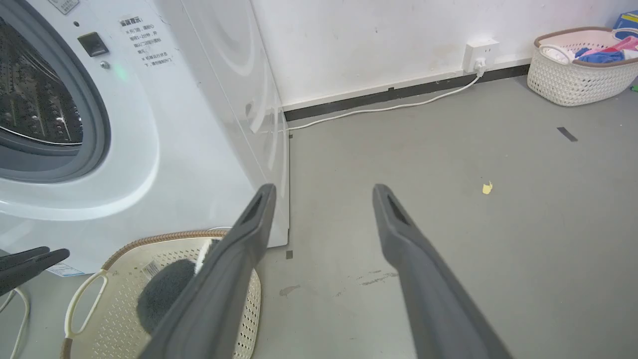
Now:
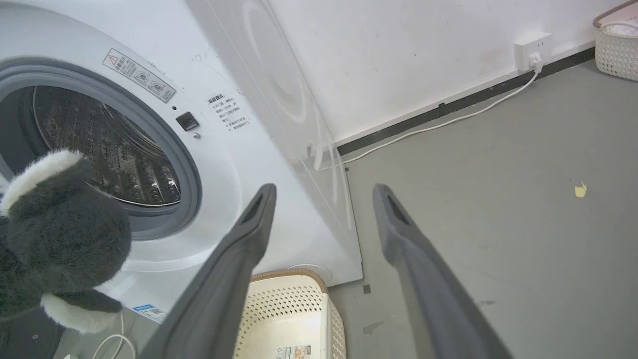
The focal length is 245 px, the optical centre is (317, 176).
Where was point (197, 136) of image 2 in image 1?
[106, 66]
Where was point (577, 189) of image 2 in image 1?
[484, 187]
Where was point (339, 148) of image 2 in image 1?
[285, 113]
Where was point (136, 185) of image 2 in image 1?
[36, 116]
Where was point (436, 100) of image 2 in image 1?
[387, 83]
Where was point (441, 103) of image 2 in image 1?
[391, 88]
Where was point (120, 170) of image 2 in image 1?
[14, 95]
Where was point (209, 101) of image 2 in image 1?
[122, 24]
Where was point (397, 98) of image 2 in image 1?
[351, 73]
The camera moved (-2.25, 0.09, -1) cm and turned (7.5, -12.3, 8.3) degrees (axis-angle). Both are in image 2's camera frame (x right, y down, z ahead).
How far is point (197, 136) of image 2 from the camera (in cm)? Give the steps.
In image 1: (106, 66)
Lens distortion: too large to triangulate
Depth by eye ≈ 33.8 cm
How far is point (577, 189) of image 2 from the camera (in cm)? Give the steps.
In image 1: (484, 187)
Lens distortion: too large to triangulate
Depth by eye ≈ 50.0 cm
